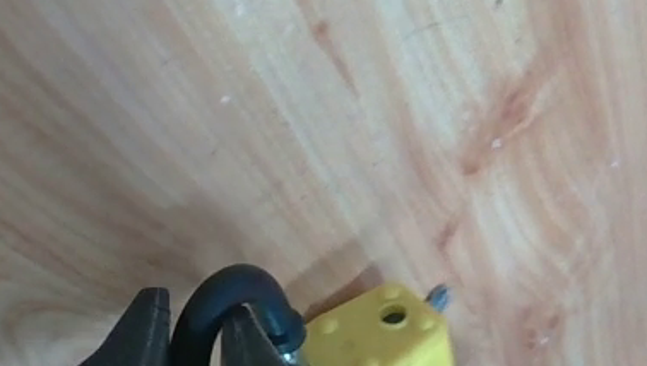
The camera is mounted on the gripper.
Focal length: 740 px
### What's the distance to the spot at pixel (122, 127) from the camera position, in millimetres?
132mm

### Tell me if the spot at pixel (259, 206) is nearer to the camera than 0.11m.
no

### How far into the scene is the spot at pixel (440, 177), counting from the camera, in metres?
0.193m

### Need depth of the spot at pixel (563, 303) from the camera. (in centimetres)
25.8cm

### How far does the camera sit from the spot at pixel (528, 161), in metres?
0.214m

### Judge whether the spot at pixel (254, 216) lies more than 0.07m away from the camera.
yes

